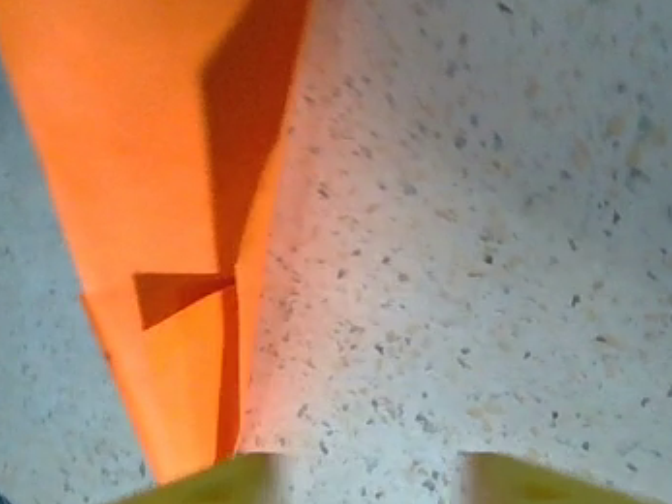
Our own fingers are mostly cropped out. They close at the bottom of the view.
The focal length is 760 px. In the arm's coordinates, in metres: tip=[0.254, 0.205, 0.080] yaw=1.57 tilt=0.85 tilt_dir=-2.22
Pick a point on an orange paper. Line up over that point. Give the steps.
Orange paper: pixel (150, 22)
Spot straight below the gripper: (628, 388)
Error right in the picture ~ -0.105 m
Error up in the picture ~ 0.083 m
Picture right, in the arm's axes = (cos(yaw), sin(yaw)) = (cos(1.57), sin(1.57)) = (0.001, 1.000)
Picture up, in the arm's axes = (-sin(yaw), cos(yaw)) = (-1.000, 0.001)
Move = error right * picture right + error up * picture up = -0.105 * (0.001, 1.000) + 0.083 * (-1.000, 0.001) = (-0.083, -0.105) m
Goal = tip + move = (0.254, 0.205) + (-0.083, -0.105) = (0.171, 0.100) m
Length of the move = sqrt((-0.083)**2 + (-0.105)**2) = 0.134 m
Already lined up (within 0.02 m)? 0.134 >= 0.02, so no
